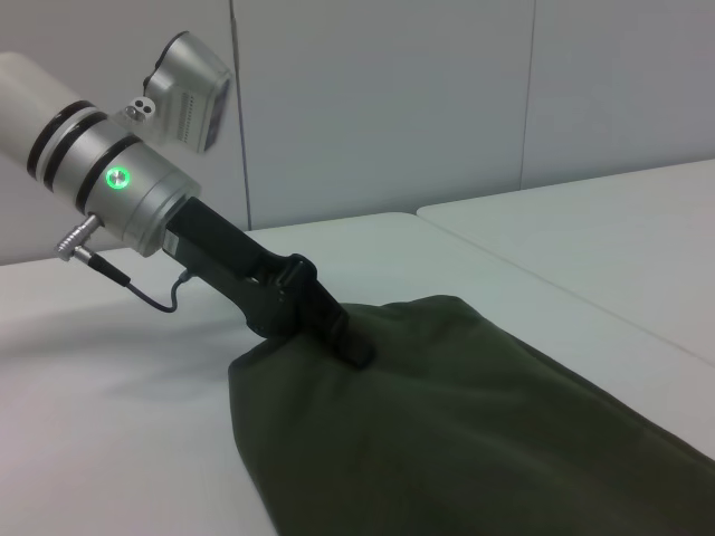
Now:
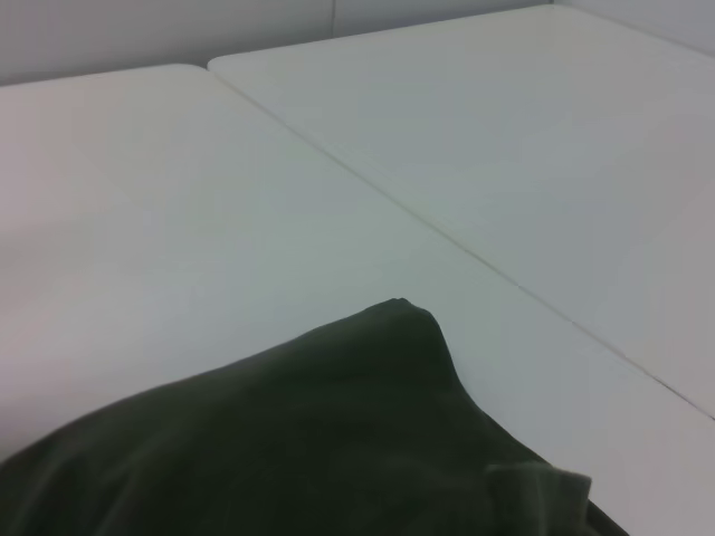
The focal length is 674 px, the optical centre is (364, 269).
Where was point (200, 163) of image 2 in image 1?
[419, 278]
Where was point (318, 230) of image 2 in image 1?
[529, 326]
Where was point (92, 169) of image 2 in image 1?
[335, 282]
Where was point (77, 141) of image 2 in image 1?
[321, 264]
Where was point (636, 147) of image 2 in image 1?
out of view
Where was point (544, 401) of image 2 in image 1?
out of view
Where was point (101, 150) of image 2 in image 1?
[340, 270]
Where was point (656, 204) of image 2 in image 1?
out of view
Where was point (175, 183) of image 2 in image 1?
[401, 292]
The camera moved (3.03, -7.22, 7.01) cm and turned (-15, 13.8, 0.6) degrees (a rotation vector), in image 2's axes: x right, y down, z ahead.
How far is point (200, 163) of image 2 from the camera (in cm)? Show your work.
Match in image 1: (419, 278)
Lens distortion: small
Without the rotation = (419, 278) rotated by (15, -13.8, -0.6) degrees = (253, 97)
Shift in y = 97 - 163 = -66 px
Pixels from centre = 97 - 269 = -172 px
Depth = (focal length * move down - pixels from centre * move ahead) / shift = (674 * (-7.22) - (-172) * 7.01) / (-66) = (-4866.28 - (-1205.72)) / (-66) = -3660.56 / (-66) = 55.5 cm
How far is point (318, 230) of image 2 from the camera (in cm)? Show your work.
Match in image 1: (529, 326)
Lens distortion: small
Without the rotation = (529, 326) rotated by (15, -13.8, -0.6) degrees = (363, 147)
Shift in y = 147 - 230 = -83 px
Pixels from centre = 147 - 269 = -122 px
Depth = (focal length * move down - pixels from centre * move ahead) / shift = (674 * (-7.22) - (-122) * 7.01) / (-83) = (-4866.28 - (-855.22)) / (-83) = -4011.06 / (-83) = 48.3 cm
